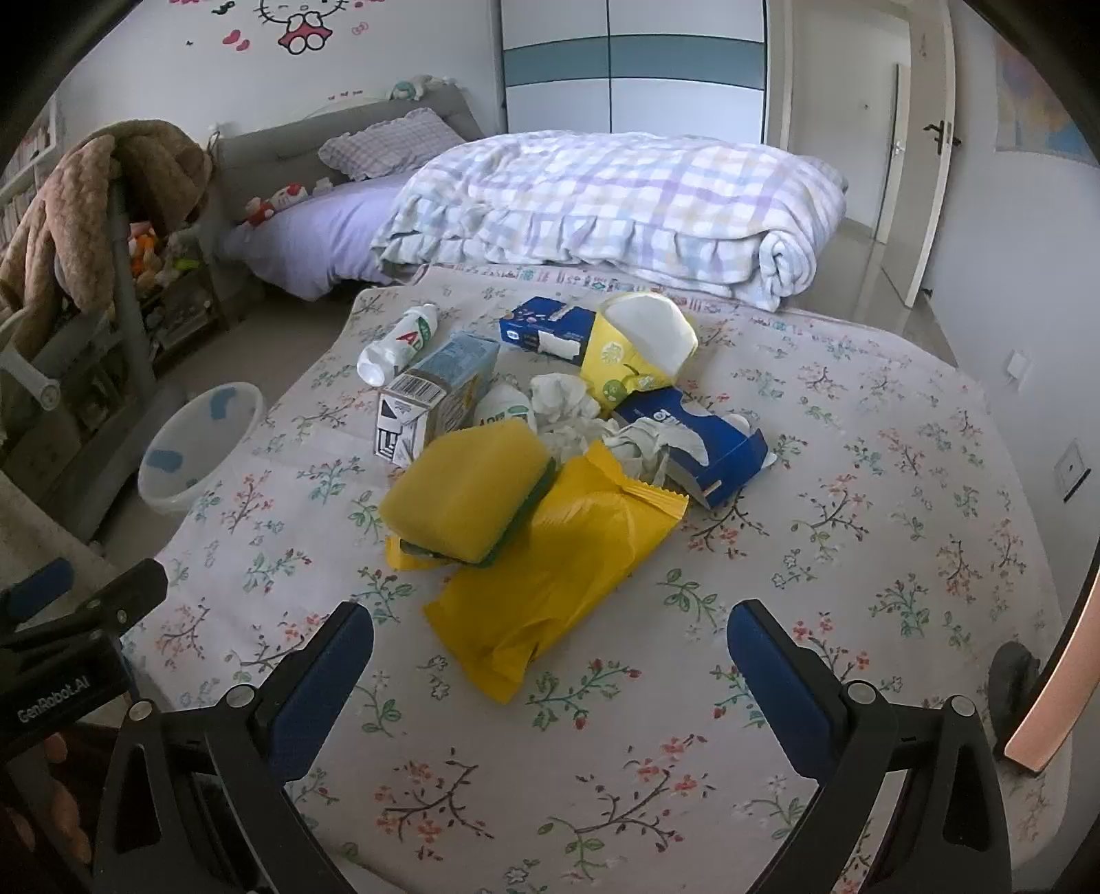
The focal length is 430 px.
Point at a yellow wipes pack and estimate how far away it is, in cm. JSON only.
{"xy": [597, 522], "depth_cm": 17.2}
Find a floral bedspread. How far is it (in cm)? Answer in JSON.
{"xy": [632, 768], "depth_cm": 15.6}
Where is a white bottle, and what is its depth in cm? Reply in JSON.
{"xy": [383, 358], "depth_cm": 34.0}
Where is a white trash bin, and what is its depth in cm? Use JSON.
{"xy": [204, 445], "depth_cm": 41.6}
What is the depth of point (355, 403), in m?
0.34
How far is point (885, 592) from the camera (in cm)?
19.9
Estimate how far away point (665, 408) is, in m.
0.28
